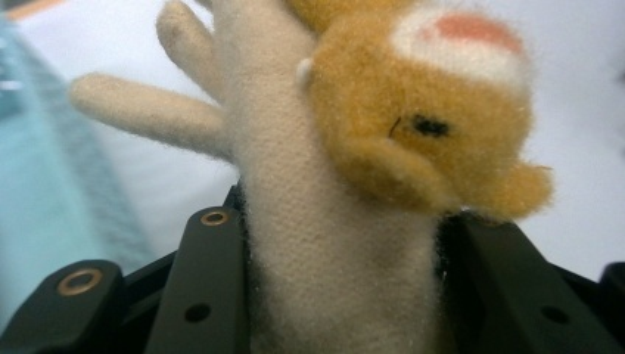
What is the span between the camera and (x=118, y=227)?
0.178m

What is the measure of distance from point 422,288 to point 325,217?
1.08 inches

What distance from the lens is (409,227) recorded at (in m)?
0.069

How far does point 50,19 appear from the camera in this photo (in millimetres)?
271

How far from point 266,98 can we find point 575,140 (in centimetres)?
28.2

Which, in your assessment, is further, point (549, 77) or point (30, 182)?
point (549, 77)

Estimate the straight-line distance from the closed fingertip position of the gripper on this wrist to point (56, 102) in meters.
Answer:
0.188

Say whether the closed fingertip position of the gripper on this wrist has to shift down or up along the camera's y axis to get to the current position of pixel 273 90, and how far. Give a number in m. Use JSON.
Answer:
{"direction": "up", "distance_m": 0.023}

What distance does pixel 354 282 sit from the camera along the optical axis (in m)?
0.069

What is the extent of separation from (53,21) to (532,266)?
14.52 inches

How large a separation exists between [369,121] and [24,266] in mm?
242

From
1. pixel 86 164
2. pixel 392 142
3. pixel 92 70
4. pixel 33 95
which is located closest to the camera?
pixel 392 142

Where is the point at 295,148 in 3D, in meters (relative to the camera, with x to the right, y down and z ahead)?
(-0.004, -0.007, 0.073)

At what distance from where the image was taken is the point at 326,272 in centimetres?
6.9

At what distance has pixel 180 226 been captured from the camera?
0.705 ft

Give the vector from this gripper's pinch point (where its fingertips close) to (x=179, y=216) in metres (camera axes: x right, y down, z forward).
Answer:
(-0.101, 0.024, 0.106)

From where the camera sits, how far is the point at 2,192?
0.704 feet

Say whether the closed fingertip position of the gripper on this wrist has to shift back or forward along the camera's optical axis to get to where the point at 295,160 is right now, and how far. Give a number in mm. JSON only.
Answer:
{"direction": "back", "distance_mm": 39}

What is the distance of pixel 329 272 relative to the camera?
69mm

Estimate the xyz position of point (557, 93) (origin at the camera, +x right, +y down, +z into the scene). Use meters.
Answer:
(0.207, -0.070, 0.267)

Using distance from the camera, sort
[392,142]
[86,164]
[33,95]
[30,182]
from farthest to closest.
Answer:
1. [30,182]
2. [86,164]
3. [33,95]
4. [392,142]

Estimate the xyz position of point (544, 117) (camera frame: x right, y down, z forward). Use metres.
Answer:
(0.189, -0.049, 0.258)

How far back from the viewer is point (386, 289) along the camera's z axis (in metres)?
0.070

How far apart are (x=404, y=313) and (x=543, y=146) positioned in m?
0.245

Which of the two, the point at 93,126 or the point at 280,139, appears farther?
the point at 93,126

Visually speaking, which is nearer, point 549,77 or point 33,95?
point 33,95
